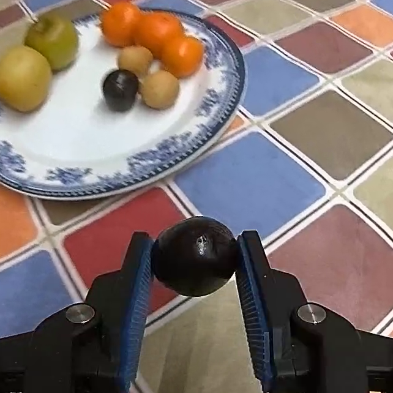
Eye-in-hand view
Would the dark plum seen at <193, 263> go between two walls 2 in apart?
Yep
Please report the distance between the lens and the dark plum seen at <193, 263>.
4.1 in
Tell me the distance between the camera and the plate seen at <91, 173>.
8.8 in
